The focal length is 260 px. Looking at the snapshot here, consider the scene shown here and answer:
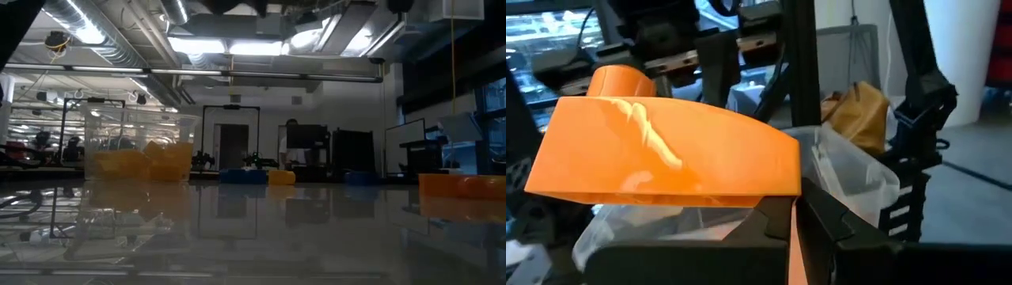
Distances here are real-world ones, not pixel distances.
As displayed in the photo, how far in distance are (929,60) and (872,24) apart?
88.0 centimetres

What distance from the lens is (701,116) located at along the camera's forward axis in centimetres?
9.4

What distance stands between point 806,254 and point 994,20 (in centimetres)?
317.9

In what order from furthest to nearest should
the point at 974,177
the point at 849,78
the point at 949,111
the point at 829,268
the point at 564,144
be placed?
the point at 974,177 > the point at 849,78 > the point at 949,111 > the point at 564,144 > the point at 829,268

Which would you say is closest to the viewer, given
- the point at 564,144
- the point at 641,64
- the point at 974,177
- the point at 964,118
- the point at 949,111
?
the point at 564,144

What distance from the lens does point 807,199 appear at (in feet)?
0.270

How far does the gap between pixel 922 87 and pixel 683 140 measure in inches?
19.16

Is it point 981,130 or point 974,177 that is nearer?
point 974,177

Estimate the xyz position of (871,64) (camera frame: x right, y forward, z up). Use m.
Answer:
(0.537, 1.238, 0.387)

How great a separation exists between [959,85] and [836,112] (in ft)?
6.651

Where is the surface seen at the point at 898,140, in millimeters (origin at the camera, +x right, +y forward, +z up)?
(282, 523, 9)

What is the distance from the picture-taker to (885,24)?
2.591 metres

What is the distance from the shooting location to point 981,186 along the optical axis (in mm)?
1678

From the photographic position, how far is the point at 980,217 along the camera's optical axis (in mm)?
1438

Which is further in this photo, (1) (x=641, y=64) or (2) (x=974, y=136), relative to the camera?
(2) (x=974, y=136)

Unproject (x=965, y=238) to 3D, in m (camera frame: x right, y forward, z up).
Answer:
(1.058, 1.310, -0.485)

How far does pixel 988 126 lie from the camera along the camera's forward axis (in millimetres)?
2443

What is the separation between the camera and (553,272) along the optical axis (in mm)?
331

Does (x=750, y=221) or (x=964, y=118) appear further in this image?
(x=964, y=118)

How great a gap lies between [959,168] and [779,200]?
2355mm

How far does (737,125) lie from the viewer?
0.094 meters

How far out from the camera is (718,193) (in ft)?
0.285

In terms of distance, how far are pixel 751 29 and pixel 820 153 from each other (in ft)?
0.687
